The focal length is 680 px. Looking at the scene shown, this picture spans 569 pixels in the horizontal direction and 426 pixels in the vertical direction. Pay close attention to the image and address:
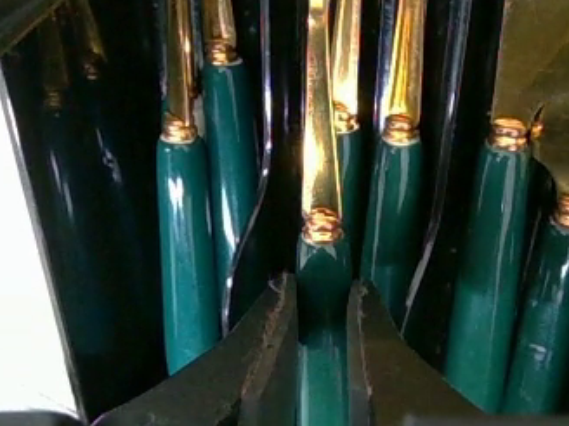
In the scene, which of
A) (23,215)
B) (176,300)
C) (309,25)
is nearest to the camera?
(309,25)

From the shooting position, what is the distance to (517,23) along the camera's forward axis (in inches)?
4.80

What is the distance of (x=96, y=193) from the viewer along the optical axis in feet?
0.585

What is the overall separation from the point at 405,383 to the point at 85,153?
0.114 meters

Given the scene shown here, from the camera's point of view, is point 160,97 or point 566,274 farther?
point 160,97

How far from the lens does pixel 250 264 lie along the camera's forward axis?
0.547 feet

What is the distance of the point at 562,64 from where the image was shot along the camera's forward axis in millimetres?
122

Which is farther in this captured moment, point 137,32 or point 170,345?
point 170,345

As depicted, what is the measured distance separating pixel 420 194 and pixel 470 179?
0.012 m

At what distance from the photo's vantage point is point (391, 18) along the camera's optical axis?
0.135m

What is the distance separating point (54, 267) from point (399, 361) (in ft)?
0.351

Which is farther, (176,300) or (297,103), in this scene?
(176,300)

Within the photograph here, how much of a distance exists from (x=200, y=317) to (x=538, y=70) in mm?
104

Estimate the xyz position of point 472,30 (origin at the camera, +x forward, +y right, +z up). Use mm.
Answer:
(129, 36, 36)

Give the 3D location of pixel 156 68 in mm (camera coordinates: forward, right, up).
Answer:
(168, -31, 35)

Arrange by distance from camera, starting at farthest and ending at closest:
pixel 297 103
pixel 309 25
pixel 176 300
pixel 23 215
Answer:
pixel 23 215 > pixel 176 300 > pixel 297 103 > pixel 309 25

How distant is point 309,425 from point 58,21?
0.108m

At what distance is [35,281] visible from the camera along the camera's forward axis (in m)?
0.278

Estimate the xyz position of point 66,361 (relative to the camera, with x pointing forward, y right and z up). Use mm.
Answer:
(188, -58, -40)

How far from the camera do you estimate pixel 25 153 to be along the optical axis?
0.157 m

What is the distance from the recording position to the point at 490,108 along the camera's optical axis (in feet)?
0.437

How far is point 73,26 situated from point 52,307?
70 millimetres

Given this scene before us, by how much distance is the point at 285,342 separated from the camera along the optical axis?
0.413 ft
